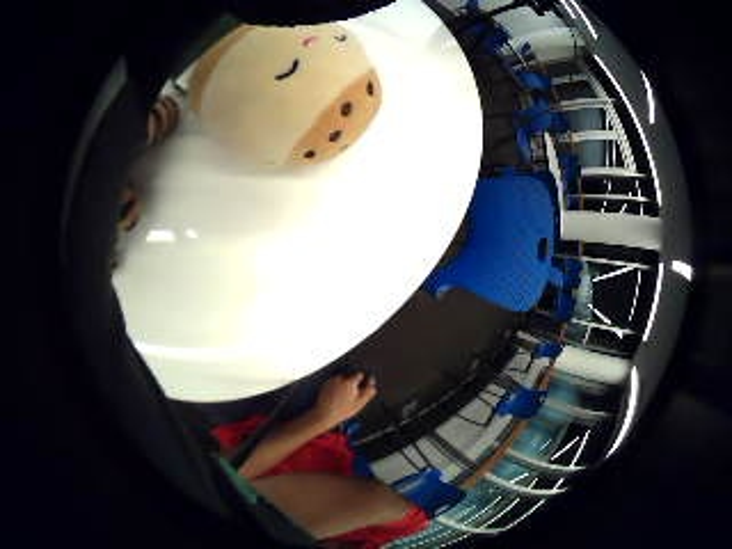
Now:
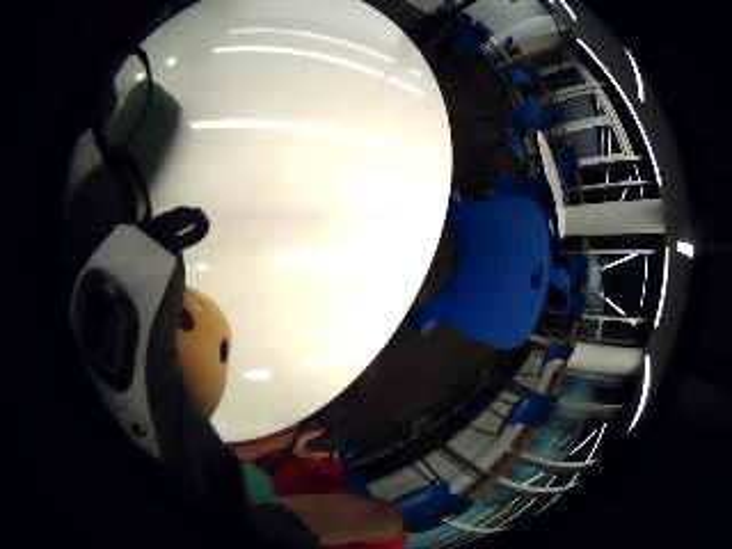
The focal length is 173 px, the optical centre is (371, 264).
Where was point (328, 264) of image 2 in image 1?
[395, 166]
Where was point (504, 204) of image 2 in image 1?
[518, 182]
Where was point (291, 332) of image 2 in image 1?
[352, 227]
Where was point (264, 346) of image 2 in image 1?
[317, 238]
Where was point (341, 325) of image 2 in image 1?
[401, 233]
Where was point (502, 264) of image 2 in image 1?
[515, 235]
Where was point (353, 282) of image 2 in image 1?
[414, 191]
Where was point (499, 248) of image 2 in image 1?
[513, 220]
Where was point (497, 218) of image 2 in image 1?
[511, 194]
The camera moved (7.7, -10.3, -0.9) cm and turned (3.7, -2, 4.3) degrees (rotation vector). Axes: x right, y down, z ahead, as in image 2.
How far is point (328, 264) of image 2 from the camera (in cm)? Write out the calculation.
Match in image 1: (395, 166)
Lens distortion: too large to triangulate
Depth by eye: about 19.9 cm
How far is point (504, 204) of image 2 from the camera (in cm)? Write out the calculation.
Match in image 1: (518, 182)
Lens distortion: too large to triangulate
Depth by eye: about 46.7 cm
